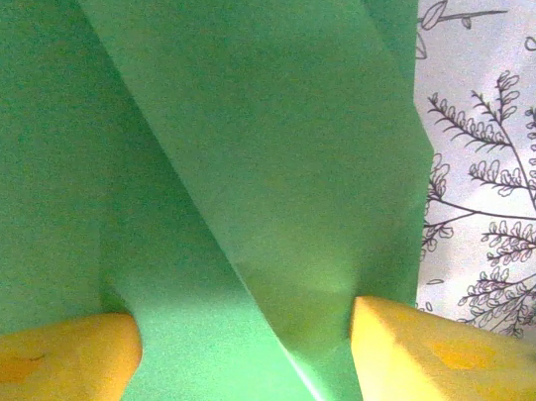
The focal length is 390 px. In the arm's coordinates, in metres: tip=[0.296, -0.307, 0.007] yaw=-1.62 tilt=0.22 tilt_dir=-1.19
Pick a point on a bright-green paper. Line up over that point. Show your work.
Bright-green paper: at (262, 53)
Spot straight below the gripper: (234, 319)
Error right in the picture ≈ 0.006 m
Error up in the picture ≈ 0.061 m
Picture right, in the arm's axes = (cos(yaw), sin(yaw)) = (cos(-1.62), sin(-1.62)) = (-0.049, -0.999)
Picture up, in the arm's axes = (-sin(yaw), cos(yaw)) = (0.999, -0.049)
Move = error right × picture right + error up × picture up = 0.006 × (-0.049, -0.999) + 0.061 × (0.999, -0.049) = (0.061, -0.009) m
Target = tip + move = (0.296, -0.307) + (0.061, -0.009) = (0.357, -0.316) m
Distance to move = √(0.061² + (-0.009)²) = 0.062 m
Lined up already (within 0.02 m)? 0.062 ≥ 0.02, so no
